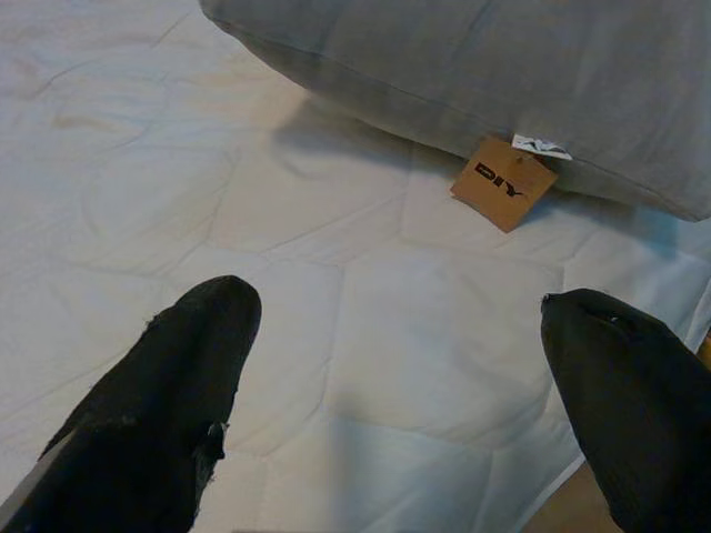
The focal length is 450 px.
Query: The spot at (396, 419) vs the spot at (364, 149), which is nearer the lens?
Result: the spot at (396, 419)
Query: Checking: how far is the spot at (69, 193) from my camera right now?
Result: 0.322 meters
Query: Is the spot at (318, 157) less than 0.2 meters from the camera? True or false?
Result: false
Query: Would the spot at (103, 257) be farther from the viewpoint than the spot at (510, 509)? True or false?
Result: true
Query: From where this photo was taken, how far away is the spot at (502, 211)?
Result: 0.253 meters
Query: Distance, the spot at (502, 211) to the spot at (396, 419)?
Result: 0.128 meters
